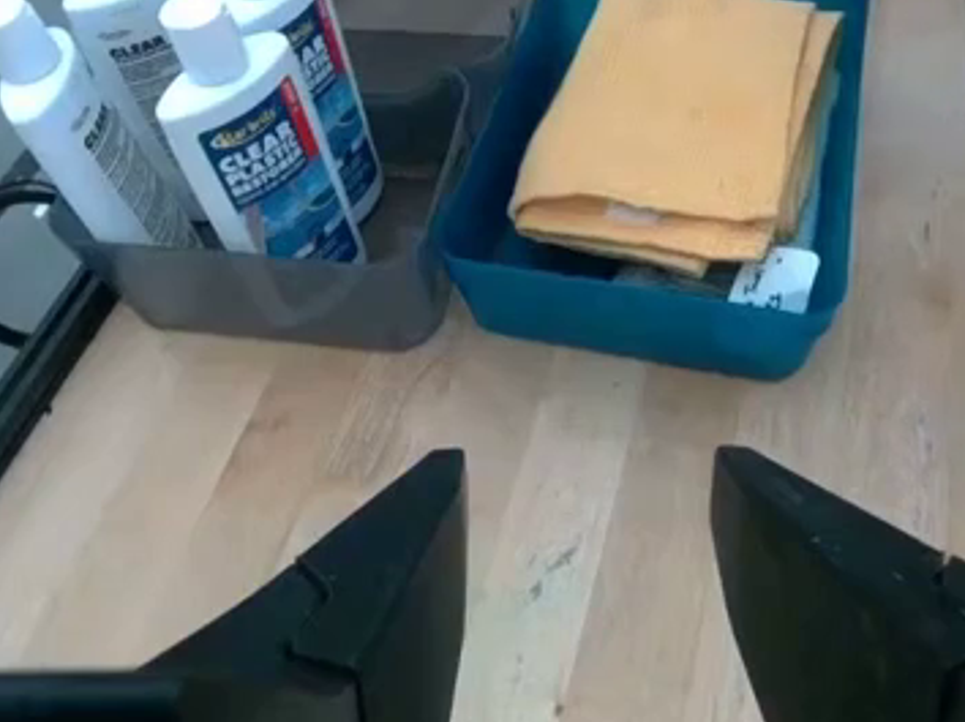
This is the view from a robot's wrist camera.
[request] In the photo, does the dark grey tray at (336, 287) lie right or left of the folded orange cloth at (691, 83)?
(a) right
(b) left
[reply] (b)
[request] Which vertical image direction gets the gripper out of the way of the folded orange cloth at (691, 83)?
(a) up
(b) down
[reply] (b)
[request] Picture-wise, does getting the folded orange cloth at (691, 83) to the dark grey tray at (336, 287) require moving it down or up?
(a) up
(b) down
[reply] (b)
